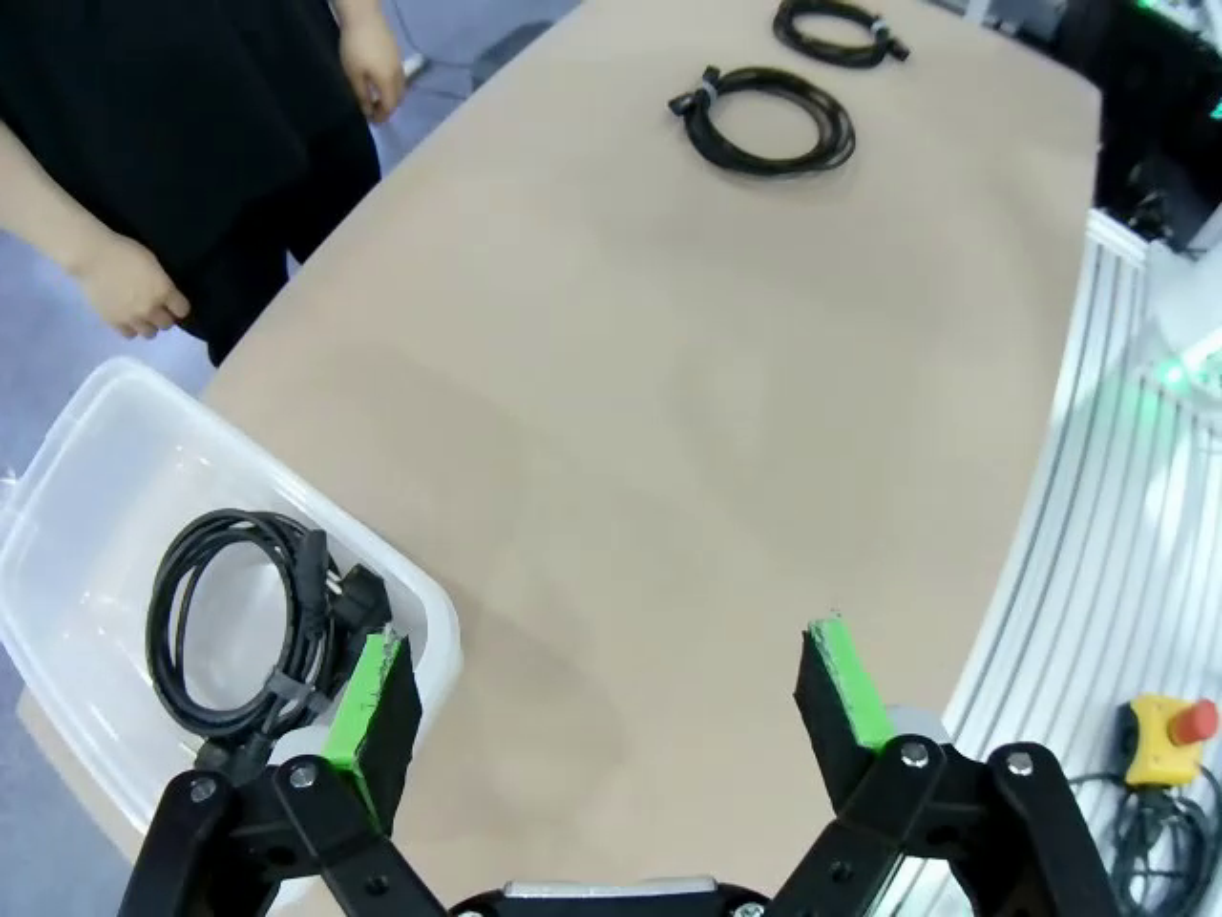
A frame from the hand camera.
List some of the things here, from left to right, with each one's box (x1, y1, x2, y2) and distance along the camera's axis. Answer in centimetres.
- clear plastic bin: [0, 359, 462, 831]; 43.2 cm
- coiled black cable: [145, 510, 348, 772]; 35.4 cm
- coiled black cable: [668, 67, 855, 178]; 55.4 cm
- coiled black cable: [773, 0, 911, 69]; 61.5 cm

